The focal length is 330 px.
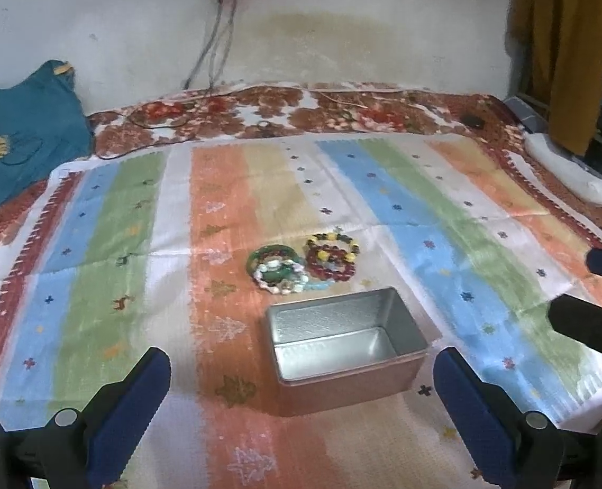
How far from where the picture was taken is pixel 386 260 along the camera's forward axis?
1.544 ft

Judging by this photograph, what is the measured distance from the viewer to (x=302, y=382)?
0.25m

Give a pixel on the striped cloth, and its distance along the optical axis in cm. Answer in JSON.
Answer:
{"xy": [110, 251], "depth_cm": 45.7}

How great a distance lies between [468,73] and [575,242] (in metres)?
0.90

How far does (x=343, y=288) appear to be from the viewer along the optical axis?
42.9cm

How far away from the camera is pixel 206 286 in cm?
41.7

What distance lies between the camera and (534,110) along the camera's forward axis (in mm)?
1028

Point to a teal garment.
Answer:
(30, 135)

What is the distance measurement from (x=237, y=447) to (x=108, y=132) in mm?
940

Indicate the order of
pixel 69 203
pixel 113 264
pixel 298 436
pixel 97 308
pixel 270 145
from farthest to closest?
pixel 270 145 > pixel 69 203 > pixel 113 264 > pixel 97 308 > pixel 298 436

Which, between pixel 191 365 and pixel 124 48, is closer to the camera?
pixel 191 365

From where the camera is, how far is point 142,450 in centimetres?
23.3

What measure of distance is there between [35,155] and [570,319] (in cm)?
103.8

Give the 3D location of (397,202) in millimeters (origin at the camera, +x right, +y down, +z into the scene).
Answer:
(185, -83, 607)

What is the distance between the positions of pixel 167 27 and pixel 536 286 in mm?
1210

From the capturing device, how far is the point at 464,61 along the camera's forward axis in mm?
1066

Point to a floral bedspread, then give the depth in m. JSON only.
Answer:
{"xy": [348, 108], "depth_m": 0.984}

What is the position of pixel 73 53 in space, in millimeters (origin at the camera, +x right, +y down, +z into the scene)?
(-790, -683, 782)

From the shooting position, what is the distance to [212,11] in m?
0.83

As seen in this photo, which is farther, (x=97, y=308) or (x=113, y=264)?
(x=113, y=264)
